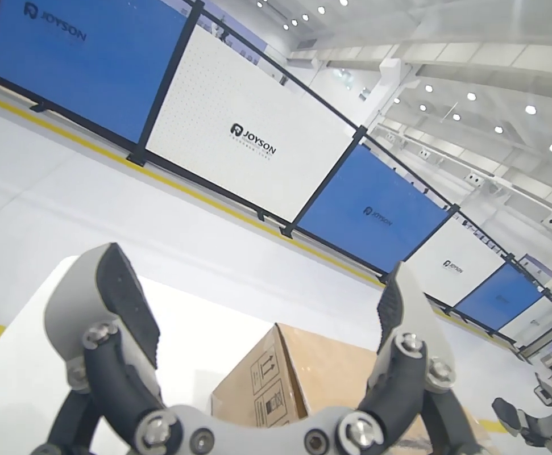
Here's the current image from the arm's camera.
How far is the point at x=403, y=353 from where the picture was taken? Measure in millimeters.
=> 78 mm
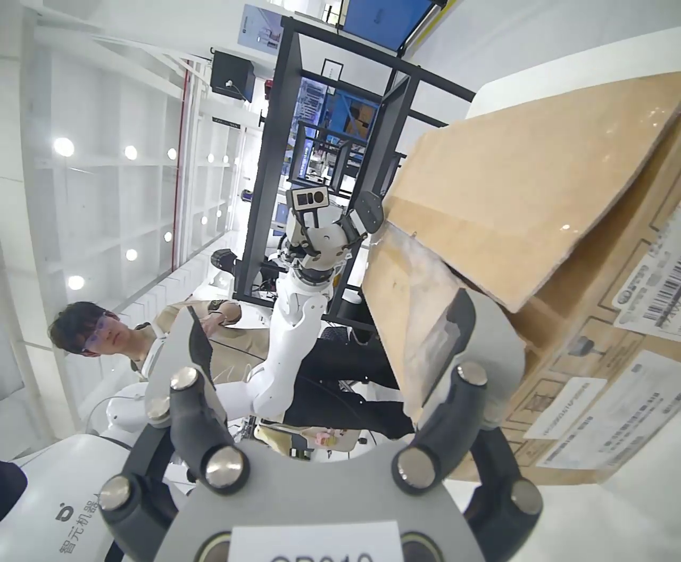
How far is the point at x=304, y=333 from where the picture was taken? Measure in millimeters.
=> 523 mm
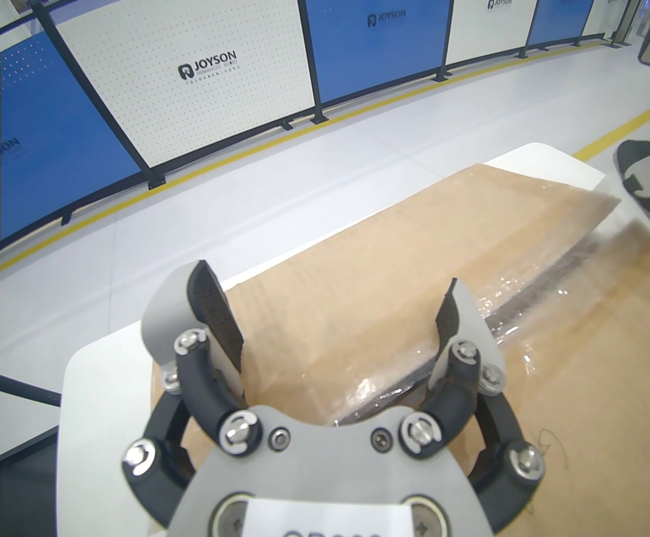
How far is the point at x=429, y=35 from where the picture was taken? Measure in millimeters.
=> 2096 mm
